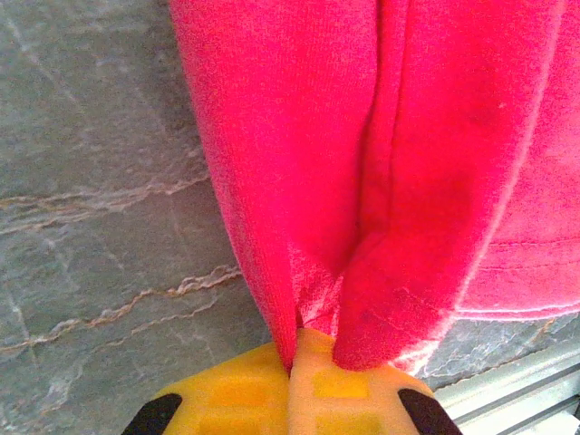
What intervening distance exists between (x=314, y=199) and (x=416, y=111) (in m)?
0.028

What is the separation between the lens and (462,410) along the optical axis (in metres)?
0.159

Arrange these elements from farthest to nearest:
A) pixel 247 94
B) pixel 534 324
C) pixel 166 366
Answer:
pixel 534 324, pixel 166 366, pixel 247 94

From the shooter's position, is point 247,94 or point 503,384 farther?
point 503,384

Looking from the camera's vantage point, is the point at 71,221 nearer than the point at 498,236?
Yes

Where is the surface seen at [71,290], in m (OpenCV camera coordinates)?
(-0.042, 0.014, 0.069)

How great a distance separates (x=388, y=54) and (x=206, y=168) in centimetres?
4.2

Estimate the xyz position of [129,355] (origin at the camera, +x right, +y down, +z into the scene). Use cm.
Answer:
(-3.5, 3.1, 8.0)

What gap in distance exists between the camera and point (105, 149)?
0.206 feet

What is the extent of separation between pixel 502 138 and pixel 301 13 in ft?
0.160

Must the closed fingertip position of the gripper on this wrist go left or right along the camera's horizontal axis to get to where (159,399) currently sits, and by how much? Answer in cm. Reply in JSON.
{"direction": "left", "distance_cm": 2.4}

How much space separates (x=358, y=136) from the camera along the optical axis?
7.3cm

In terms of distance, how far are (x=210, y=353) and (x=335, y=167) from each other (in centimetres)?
5.6

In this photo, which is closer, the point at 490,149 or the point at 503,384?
the point at 490,149

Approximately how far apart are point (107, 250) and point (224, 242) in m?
0.024

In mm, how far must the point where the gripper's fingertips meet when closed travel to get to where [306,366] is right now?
21

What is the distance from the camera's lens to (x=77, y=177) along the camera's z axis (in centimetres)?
6.3

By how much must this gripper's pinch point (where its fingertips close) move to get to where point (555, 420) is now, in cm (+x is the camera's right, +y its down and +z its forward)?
(16.6, 9.0, 12.6)

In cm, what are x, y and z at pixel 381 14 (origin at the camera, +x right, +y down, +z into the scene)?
(1.8, -3.8, 6.6)

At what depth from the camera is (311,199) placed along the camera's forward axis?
7.6 centimetres

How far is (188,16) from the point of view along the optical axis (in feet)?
0.184

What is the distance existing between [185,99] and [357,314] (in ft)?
0.191

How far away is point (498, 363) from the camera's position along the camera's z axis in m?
0.161

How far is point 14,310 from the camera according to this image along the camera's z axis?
0.218 feet

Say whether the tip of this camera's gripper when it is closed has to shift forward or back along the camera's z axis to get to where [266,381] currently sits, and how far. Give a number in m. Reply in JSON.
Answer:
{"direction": "back", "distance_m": 0.023}

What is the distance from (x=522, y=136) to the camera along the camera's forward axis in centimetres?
7.5

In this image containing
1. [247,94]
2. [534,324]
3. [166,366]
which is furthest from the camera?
[534,324]
